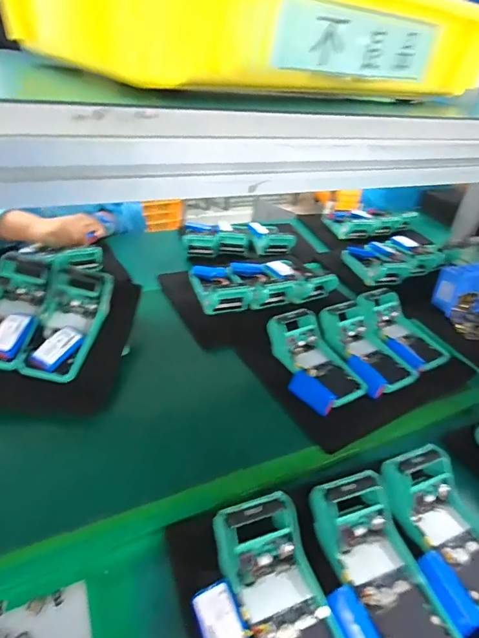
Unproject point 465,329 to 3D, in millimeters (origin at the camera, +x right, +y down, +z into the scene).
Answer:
(455, 21, 801)

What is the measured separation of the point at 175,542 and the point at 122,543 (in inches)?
2.23

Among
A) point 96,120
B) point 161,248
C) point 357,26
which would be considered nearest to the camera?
point 96,120

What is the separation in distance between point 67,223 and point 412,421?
766 mm

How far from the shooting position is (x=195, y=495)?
0.474 metres

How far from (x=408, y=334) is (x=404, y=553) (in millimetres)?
424

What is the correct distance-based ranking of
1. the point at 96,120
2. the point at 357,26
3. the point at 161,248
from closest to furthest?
the point at 96,120, the point at 357,26, the point at 161,248

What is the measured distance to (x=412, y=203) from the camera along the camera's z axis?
144.2 centimetres

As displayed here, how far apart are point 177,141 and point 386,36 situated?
203 millimetres

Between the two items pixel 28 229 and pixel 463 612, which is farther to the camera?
pixel 28 229

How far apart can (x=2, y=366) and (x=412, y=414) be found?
1.943 ft

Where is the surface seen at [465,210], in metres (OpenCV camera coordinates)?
(0.644, -0.311, 1.133)

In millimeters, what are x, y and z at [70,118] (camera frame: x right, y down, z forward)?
(-99, -117, 232)

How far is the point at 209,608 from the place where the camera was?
0.355m

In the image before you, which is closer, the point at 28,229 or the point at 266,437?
the point at 266,437

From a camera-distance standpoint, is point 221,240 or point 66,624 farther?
point 221,240

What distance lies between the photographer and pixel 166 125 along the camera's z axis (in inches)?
10.10

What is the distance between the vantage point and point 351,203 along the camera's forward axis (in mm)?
1678

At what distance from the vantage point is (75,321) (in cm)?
61.7

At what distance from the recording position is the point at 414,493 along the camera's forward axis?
45.2 cm

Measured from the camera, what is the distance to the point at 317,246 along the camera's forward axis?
1087 millimetres

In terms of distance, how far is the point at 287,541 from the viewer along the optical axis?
0.403m

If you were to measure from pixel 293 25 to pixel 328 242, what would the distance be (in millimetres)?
877
